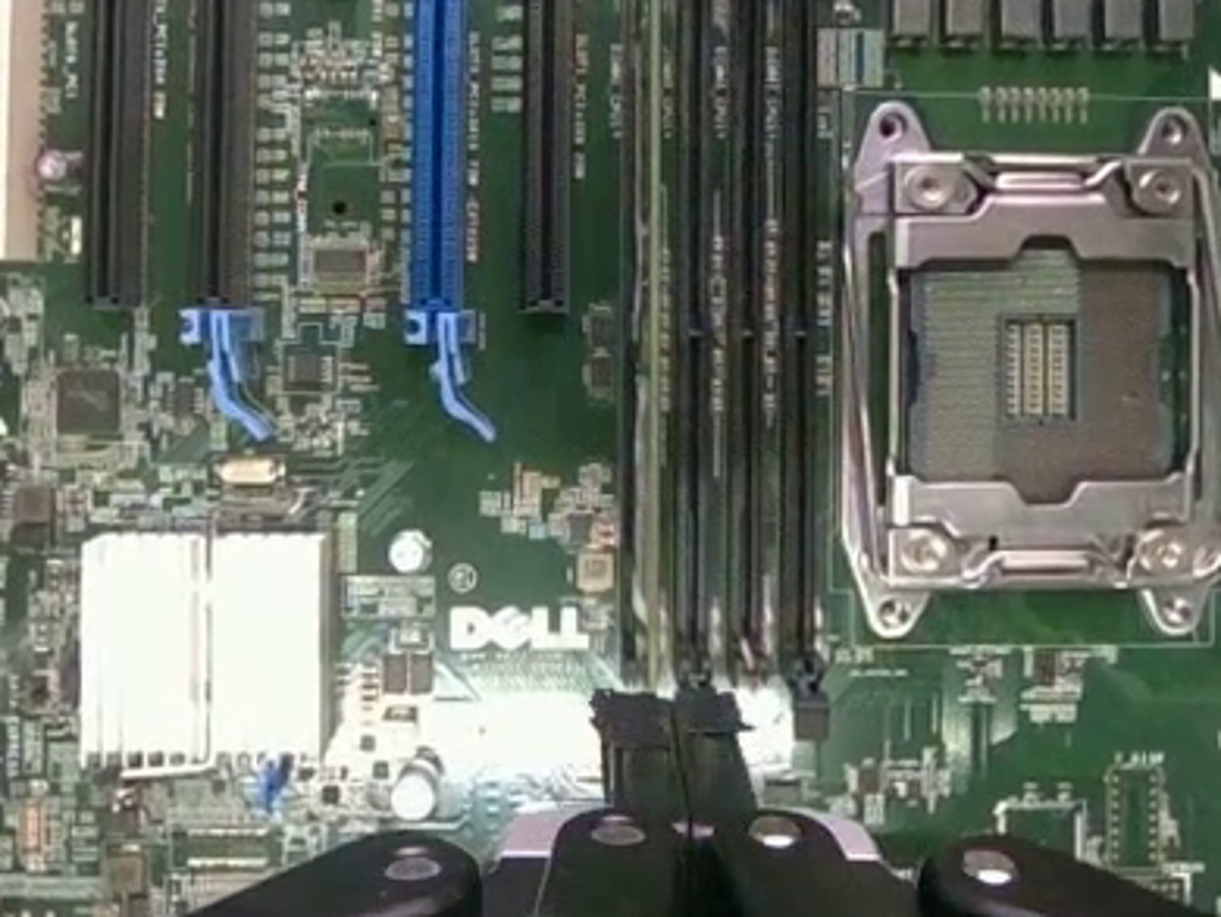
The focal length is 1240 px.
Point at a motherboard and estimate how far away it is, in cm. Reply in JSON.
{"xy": [568, 170], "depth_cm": 24.0}
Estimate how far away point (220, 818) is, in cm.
23.5
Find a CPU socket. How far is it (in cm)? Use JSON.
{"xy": [1040, 405], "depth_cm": 23.9}
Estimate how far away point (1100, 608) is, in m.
0.241
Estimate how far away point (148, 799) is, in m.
0.235
